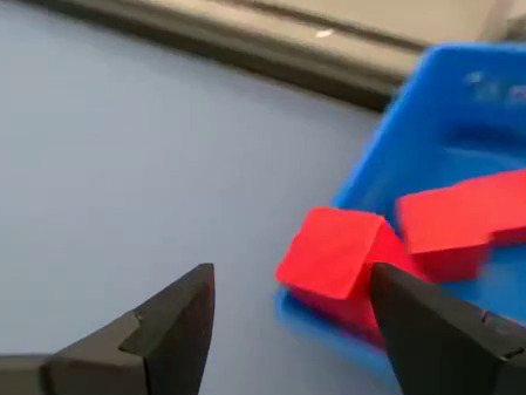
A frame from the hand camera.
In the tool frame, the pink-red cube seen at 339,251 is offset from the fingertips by 1.5 centimetres right, 0.4 centimetres up and 0.8 centimetres forward.
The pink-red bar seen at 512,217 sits 15.3 centimetres from the camera.
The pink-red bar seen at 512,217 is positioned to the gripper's right.
